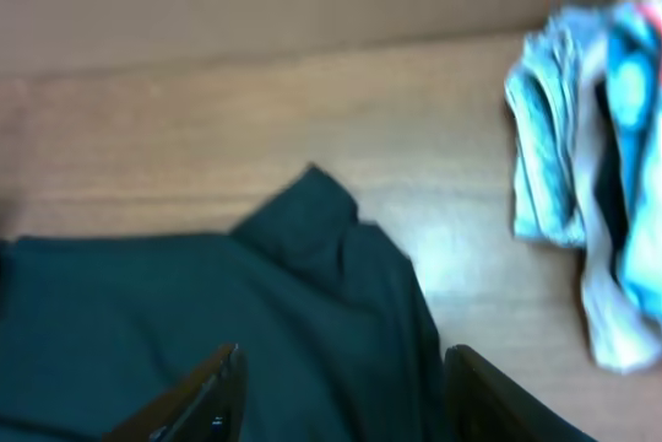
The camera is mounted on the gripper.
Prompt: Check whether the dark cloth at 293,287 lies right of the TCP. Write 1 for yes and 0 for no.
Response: 0

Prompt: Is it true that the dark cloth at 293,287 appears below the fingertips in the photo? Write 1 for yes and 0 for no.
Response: 0

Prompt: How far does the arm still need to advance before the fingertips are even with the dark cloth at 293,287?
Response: 9.2 in

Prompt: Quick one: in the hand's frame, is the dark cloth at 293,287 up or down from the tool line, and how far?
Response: down 5.4 in

